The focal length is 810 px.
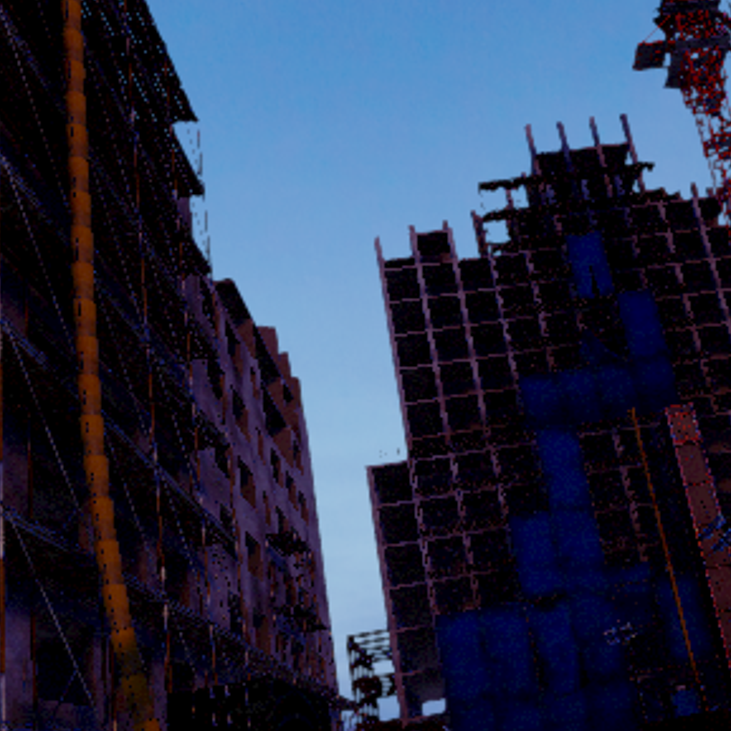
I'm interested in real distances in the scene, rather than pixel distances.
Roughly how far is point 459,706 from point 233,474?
35637 millimetres

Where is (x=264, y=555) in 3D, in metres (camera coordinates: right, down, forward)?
(-5.28, 10.43, 44.18)

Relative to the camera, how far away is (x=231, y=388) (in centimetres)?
4559

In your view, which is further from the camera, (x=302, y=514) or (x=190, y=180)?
(x=302, y=514)

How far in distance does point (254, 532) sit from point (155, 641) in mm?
16607

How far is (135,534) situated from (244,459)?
16.6 m

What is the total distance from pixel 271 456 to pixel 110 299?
31423mm

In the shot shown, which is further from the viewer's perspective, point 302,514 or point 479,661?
point 479,661

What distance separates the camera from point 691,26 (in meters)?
83.9

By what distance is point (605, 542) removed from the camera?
69623mm

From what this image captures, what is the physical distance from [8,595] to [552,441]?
202 ft

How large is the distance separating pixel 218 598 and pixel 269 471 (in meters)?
16.3

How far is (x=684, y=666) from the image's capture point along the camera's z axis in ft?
225

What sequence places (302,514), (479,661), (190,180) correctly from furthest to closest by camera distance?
(479,661) > (302,514) > (190,180)

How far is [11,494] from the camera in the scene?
20.3 m

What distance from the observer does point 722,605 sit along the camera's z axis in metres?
64.3

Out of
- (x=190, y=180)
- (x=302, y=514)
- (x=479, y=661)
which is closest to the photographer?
(x=190, y=180)

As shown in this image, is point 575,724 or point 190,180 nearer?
point 190,180

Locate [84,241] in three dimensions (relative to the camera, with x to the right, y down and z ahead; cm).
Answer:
(-639, -260, 2199)

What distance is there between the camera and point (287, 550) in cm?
4716

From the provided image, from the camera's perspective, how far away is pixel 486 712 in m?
64.0

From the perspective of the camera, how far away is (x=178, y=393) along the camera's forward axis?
98.1 ft

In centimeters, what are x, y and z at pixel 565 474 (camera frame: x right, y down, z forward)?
(1865, 1015, 7318)
